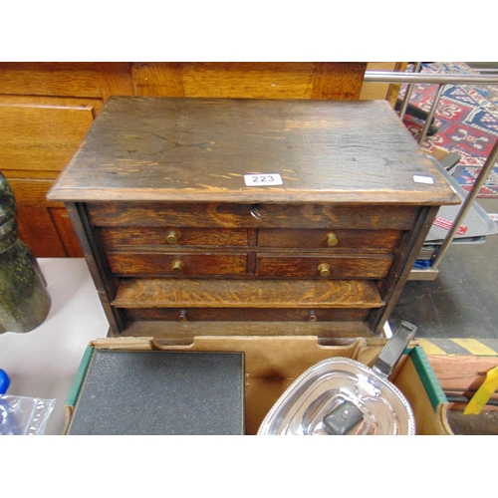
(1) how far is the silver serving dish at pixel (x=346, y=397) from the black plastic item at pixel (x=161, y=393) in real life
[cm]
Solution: 22.2 cm
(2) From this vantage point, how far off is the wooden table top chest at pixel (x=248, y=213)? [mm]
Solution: 609 mm
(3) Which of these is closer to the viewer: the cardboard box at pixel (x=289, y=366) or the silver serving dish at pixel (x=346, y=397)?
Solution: the silver serving dish
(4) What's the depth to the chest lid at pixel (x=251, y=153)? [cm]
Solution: 63.7 cm
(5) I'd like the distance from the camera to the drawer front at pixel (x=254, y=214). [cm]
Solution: 60.5 cm
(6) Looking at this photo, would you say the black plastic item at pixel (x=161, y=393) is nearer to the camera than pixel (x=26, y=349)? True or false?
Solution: true
